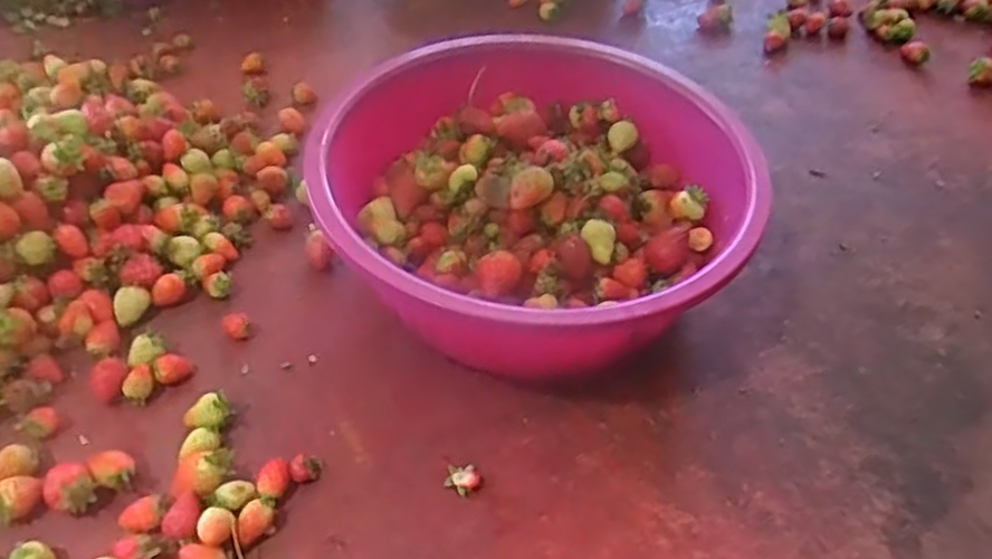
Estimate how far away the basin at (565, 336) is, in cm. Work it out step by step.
Edge pixels: (308, 204), (772, 204)
True span ≈ 37.7 cm
Span in the image = 772 − 308 = 464 px
Focal length ≈ 750 px
Distance from the camera = focal length × true span / span in the image = 750 × 37.7 / 464 = 60.9 cm
